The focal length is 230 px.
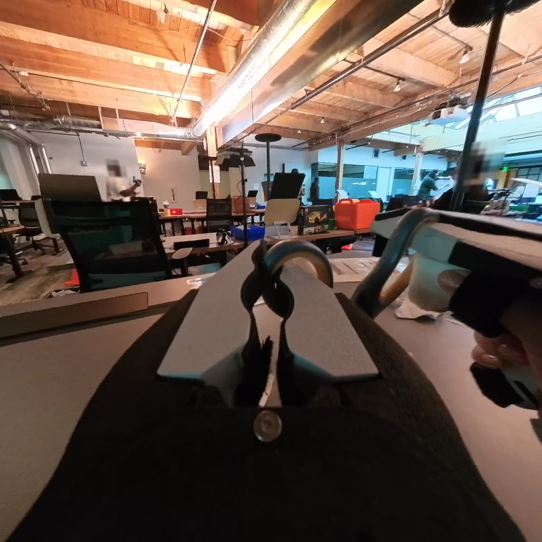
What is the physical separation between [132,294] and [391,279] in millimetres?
593

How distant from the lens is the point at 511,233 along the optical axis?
5.38 inches

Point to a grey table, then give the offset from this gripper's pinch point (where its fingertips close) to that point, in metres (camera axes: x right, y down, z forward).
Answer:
(58, 381), offset (-0.247, 0.144, 0.112)

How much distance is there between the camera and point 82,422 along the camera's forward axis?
54 mm

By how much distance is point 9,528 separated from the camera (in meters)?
0.146

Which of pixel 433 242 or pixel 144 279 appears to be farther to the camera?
pixel 144 279

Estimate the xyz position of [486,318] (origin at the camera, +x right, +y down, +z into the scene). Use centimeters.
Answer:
(11.8, 2.6, 12.5)

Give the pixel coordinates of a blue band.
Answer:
(302, 255)

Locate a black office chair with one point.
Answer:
(111, 234)

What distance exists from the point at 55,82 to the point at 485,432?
743.2 centimetres

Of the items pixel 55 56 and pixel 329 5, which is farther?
pixel 55 56

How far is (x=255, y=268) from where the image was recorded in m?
0.110

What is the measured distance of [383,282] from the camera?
0.159m

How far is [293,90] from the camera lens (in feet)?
10.673

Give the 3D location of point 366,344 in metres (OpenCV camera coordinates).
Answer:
(0.031, 0.024, 0.073)

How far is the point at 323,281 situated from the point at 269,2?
13.949 feet

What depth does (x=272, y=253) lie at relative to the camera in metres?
0.117

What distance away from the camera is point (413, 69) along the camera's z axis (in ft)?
13.882

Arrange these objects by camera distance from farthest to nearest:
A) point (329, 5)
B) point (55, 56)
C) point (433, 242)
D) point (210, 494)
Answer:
1. point (55, 56)
2. point (329, 5)
3. point (433, 242)
4. point (210, 494)

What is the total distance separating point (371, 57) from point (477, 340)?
4.849m
